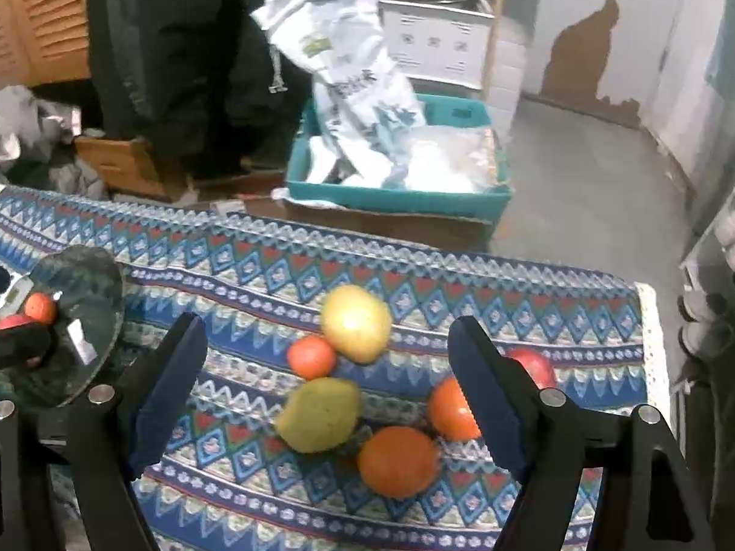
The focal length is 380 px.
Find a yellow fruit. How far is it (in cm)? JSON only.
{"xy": [355, 324], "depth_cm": 32.6}
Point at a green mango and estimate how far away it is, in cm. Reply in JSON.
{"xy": [321, 415], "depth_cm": 27.2}
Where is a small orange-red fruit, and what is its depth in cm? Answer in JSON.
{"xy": [312, 356], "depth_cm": 32.7}
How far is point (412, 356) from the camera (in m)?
0.363
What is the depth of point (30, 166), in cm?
78.2
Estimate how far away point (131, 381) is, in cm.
7.6
